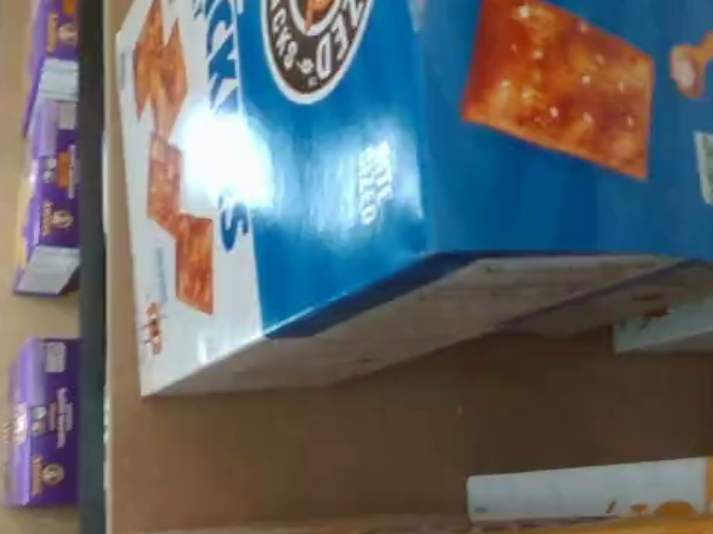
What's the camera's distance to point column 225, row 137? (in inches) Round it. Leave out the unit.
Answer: 9
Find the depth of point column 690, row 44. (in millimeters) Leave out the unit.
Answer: 166
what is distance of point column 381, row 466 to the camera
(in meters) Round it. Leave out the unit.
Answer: 0.36
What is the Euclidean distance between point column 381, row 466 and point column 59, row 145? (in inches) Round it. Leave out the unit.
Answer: 22
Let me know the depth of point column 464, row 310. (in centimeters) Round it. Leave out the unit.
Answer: 20
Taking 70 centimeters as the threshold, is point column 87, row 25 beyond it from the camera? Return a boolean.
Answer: False
